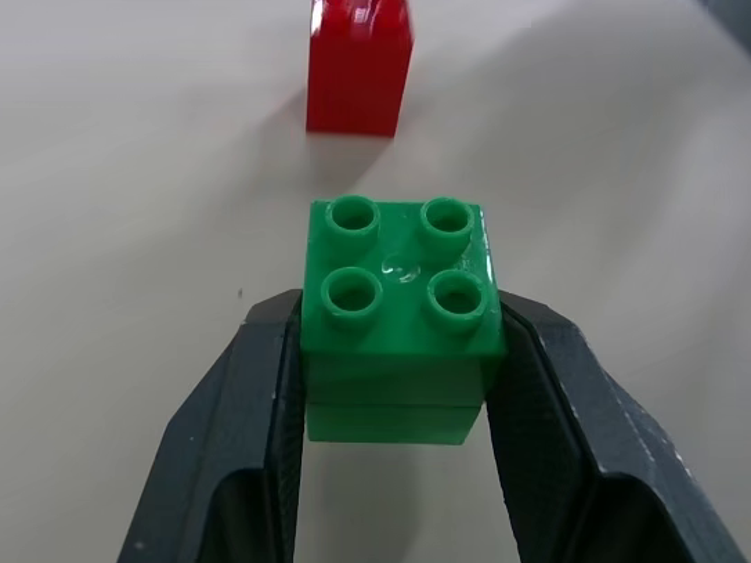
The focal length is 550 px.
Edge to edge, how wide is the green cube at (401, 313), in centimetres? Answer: 2.9 cm
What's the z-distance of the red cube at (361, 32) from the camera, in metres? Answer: 0.167 m
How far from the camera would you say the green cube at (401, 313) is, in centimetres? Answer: 8.1 cm
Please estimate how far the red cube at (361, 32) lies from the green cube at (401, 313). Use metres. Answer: 0.118 m
